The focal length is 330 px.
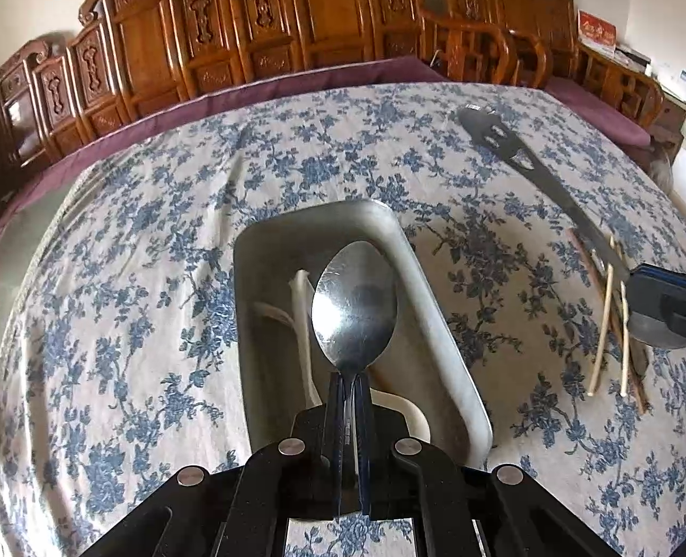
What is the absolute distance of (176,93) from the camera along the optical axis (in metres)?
0.971

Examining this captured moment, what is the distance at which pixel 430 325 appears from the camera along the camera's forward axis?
0.205 metres

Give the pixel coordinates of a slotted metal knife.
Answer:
(535, 175)

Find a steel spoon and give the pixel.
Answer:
(354,307)

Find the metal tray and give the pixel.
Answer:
[436, 337]

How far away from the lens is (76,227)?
37.9 cm

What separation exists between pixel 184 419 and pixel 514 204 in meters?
0.379

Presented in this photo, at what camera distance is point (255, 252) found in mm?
248

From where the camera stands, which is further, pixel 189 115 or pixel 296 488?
pixel 189 115

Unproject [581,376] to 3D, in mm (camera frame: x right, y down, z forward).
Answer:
(189, 74, 198)

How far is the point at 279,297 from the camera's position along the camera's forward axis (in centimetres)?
25.8

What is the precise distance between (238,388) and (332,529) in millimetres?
120

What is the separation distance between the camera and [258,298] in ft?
0.787

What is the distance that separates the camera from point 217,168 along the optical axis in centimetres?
40.7

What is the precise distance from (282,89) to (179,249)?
795mm

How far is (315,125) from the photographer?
45.5 cm

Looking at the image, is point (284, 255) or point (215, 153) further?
point (215, 153)

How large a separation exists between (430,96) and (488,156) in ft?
0.727

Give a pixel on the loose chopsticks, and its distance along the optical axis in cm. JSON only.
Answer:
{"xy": [603, 330], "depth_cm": 21.4}

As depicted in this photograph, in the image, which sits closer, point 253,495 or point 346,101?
point 253,495

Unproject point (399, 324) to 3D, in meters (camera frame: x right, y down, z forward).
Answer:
(0.042, 0.035, 0.241)
